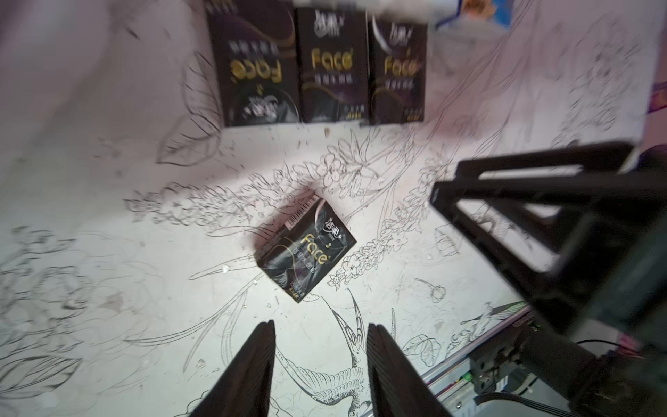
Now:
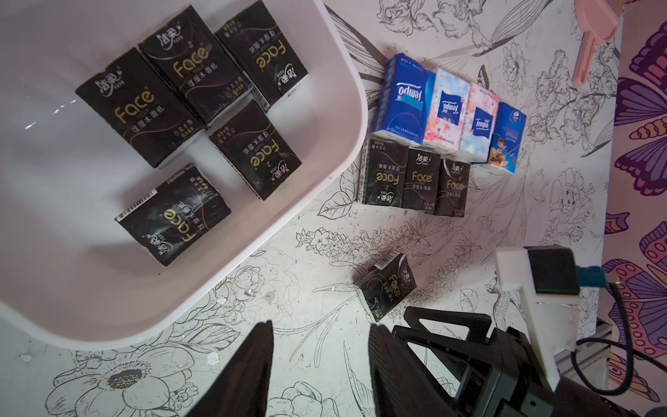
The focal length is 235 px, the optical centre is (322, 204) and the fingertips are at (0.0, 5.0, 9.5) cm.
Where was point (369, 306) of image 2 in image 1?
[279, 285]
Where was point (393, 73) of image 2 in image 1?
out of view
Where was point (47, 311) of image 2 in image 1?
out of view
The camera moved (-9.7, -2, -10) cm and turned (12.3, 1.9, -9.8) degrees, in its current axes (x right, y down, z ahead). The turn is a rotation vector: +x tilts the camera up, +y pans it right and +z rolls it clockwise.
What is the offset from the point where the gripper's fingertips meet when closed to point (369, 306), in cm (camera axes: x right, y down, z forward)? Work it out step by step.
In image 1: (279, 285)
Lens distortion: small
Corrected for the turn = (279, 285) rotated by (-12.3, -1.9, 9.8) degrees = (247, 337)
Shift in x = 247 - 369 = -122 px
Pixels from centre = 247 - 322 = -75 px
Depth = (focal length * move right - pixels from centre * move ahead) / shift = (235 * (-9.7) - (-75) * (-10)) / (-122) = (-2279.5 - 750) / (-122) = -3029.5 / (-122) = 24.8 cm
Right of the camera ~ 4.9 cm
Down from the camera ~ 10.1 cm
From the fingertips = (right, down, depth) - fingertips = (4.9, 10.1, 24.8) - (0.0, 5.0, 9.5) = (4.9, 5.1, 15.3) cm
Would closing now pinch that exact spot? no
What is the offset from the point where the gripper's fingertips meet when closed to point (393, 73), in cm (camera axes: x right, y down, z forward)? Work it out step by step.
In image 1: out of view, so can't triangulate
Depth by eye ~ 23.0 cm
Right of the camera ~ 7.0 cm
Down from the camera ~ -12.1 cm
From the fingertips = (right, down, depth) - fingertips = (7.0, -12.1, 23.0) - (0.0, 5.0, 9.5) = (7.0, -17.1, 13.5) cm
Would closing now pinch that exact spot? no
